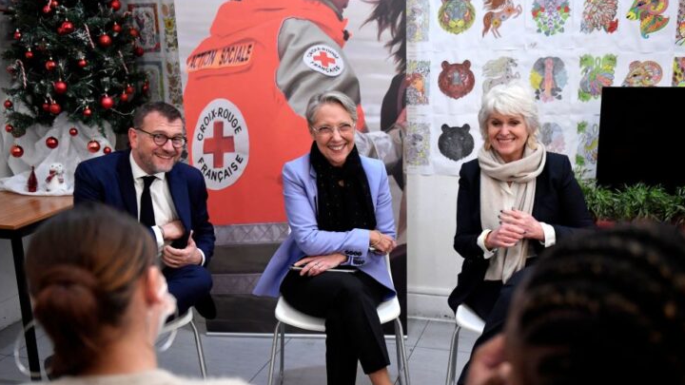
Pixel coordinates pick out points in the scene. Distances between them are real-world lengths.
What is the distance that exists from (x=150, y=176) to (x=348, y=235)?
0.82 m

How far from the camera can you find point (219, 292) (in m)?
3.21

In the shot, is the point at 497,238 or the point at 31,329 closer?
the point at 497,238

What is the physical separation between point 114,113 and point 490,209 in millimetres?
2056

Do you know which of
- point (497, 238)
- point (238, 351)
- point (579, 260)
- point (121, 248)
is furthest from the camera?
point (238, 351)

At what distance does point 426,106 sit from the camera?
3.21 meters

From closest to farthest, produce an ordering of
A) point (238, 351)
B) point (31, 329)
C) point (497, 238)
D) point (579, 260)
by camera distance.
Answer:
point (579, 260), point (497, 238), point (31, 329), point (238, 351)

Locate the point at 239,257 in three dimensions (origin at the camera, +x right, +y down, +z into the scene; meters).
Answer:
(-0.53, 0.33, 3.16)

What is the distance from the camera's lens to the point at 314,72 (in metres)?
2.97

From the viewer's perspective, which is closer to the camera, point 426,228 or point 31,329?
point 31,329

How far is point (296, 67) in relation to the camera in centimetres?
297

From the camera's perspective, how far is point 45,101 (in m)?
3.11

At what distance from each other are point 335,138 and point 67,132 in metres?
1.64

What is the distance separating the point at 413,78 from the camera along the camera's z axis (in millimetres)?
3202

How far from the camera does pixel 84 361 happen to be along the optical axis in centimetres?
95

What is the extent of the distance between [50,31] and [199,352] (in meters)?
1.75

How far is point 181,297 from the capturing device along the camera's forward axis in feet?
7.65

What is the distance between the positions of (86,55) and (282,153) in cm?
111

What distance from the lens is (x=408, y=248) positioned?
135 inches

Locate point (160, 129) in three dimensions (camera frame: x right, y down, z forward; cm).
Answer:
(-71, -24, 238)

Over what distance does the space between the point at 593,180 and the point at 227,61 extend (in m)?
1.84

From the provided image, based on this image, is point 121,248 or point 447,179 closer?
point 121,248

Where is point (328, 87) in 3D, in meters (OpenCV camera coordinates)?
(-0.07, -0.51, 2.98)
